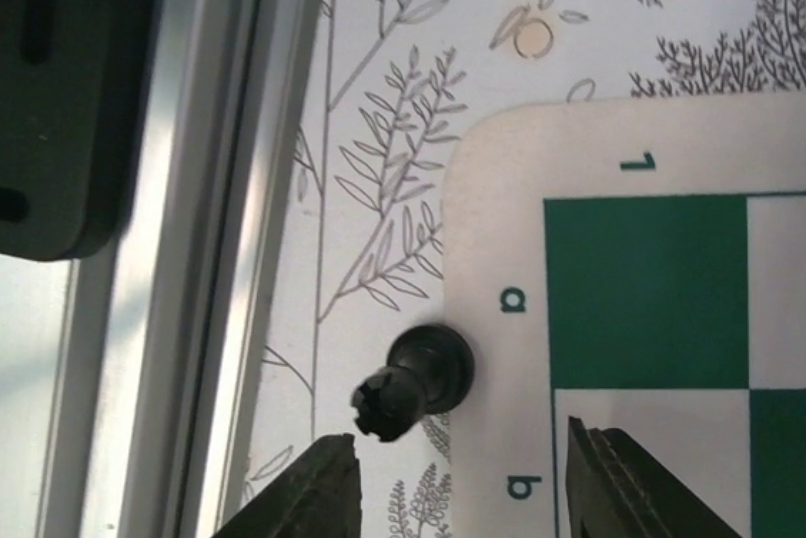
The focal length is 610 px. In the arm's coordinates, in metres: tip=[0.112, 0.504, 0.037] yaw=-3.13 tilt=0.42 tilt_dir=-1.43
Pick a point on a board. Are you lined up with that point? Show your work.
Board: pixel (756, 269)
Where the gripper would land: (485, 415)
Gap right in the picture ≈ 0.051 m
Gap up in the picture ≈ 0.029 m
Picture right, in the arm's axes = (cos(yaw), sin(yaw)) = (cos(-3.13), sin(-3.13)) = (-1.000, -0.012)
Picture up, in the arm's axes = (-sin(yaw), cos(yaw)) = (0.012, -1.000)
Move = gap right * picture right + gap up * picture up = 0.051 * (-1.000, -0.012) + 0.029 * (0.012, -1.000) = (-0.051, -0.030) m
Target = tip + move = (0.112, 0.504) + (-0.051, -0.030) = (0.061, 0.474) m
Length of the move = sqrt((-0.051)^2 + (-0.030)^2) = 0.059 m
Lined up (within 0.02 m)? 0.059 >= 0.02, so no
